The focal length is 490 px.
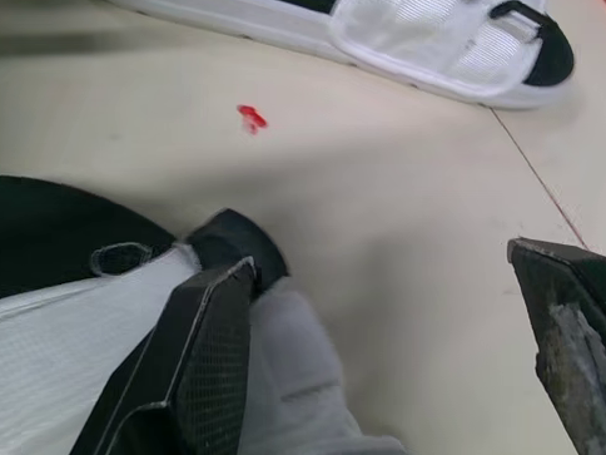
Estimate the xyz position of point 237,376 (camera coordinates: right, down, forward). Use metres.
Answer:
(-0.011, 0.026, 0.088)

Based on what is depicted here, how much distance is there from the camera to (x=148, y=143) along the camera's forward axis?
0.169m

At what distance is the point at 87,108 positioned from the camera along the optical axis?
16.7 cm

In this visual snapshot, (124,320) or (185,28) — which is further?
(185,28)

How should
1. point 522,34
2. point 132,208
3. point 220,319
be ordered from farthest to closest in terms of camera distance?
point 522,34 > point 132,208 > point 220,319

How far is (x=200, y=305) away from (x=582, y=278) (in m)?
0.059

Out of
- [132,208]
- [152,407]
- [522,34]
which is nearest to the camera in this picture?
[152,407]

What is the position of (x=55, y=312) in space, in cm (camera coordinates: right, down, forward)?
(-4.7, 1.6, 9.8)

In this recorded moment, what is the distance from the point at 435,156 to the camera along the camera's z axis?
21.7 cm

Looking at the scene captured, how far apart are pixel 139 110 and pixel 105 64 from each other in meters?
0.022

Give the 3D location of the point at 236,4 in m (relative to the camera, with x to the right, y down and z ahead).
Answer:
(-0.027, -0.089, 0.198)

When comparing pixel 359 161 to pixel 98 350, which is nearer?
pixel 98 350

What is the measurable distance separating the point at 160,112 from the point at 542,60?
0.598 ft

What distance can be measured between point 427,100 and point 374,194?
6.8 centimetres

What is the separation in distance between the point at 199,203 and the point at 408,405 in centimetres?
9.6

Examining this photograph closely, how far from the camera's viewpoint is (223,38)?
20.1 cm

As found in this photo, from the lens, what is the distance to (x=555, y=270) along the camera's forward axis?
0.256 feet

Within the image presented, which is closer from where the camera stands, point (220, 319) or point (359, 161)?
point (220, 319)

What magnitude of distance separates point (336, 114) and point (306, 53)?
0.109ft

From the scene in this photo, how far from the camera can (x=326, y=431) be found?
0.098m

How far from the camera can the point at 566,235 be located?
8.96 inches

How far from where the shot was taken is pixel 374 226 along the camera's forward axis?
0.188 metres

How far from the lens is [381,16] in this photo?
0.203m
